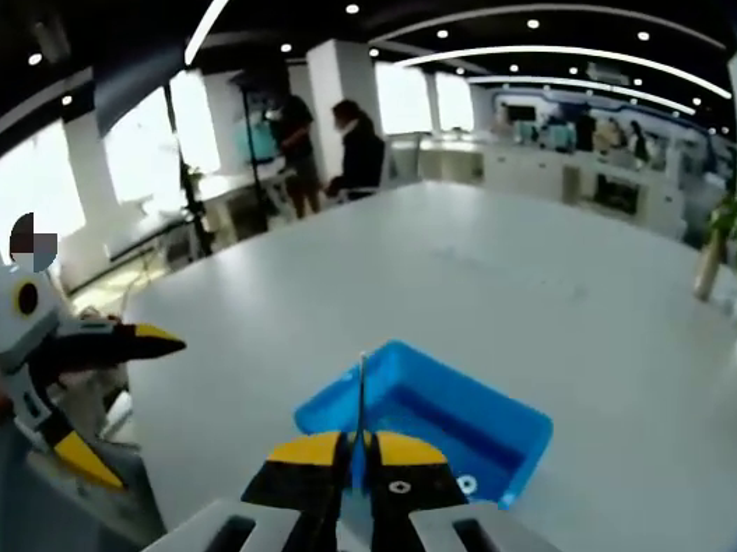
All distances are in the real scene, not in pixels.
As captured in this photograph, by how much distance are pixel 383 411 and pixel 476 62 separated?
19.543 ft

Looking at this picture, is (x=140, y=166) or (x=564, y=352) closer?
(x=564, y=352)

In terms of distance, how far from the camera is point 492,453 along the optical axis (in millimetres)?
204

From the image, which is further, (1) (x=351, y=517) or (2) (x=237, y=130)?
(2) (x=237, y=130)

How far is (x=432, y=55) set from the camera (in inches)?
146.10

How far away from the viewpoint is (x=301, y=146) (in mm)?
2356

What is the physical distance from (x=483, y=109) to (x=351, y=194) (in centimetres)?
524.0

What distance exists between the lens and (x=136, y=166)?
2.732m

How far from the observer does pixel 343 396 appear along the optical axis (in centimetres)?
23.7

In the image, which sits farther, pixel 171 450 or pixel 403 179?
pixel 403 179

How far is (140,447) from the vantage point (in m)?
0.214

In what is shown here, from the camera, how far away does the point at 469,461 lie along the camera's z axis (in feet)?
0.665

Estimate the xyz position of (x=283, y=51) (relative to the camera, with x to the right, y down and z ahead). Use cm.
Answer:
(-115.5, -320.3, 316.6)

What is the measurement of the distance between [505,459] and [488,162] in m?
2.644

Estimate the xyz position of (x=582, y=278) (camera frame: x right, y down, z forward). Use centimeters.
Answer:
(38.2, 0.1, 42.8)

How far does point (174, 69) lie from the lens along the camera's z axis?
46.4cm

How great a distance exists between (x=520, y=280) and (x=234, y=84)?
6.317ft

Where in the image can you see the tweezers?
(361, 397)
